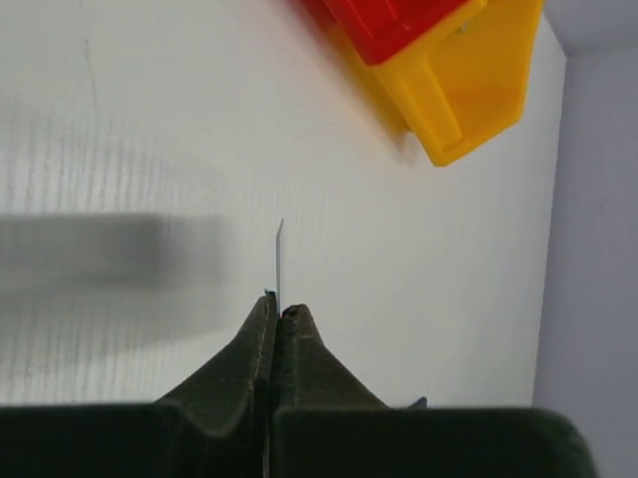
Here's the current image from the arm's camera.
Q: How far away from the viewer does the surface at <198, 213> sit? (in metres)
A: 0.231
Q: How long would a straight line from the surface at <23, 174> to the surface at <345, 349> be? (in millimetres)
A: 234
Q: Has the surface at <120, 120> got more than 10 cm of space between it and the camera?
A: Yes.
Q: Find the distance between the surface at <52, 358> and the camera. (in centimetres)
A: 18.0
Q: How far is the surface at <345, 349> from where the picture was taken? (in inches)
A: 13.7
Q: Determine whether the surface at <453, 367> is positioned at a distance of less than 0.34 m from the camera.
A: No.
